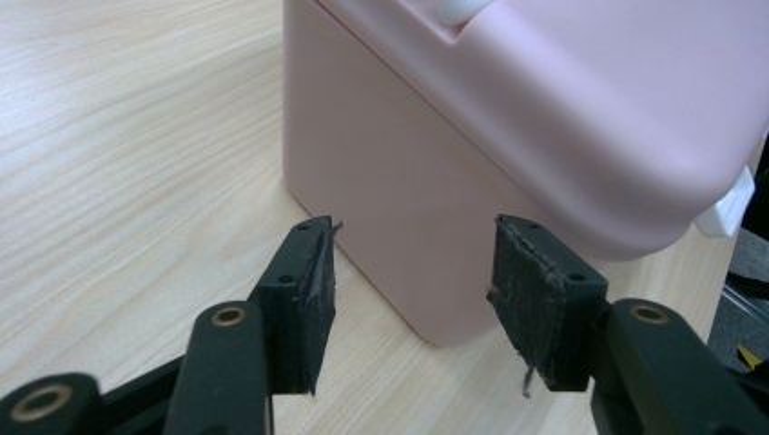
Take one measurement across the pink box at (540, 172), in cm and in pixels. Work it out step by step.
Actual size ≈ 18.7 cm
Edge pixels: (285, 172), (742, 172)
Size in the image = 742 - 285 = 457 px
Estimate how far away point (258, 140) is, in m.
0.252
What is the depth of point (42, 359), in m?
0.165
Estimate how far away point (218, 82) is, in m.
0.268
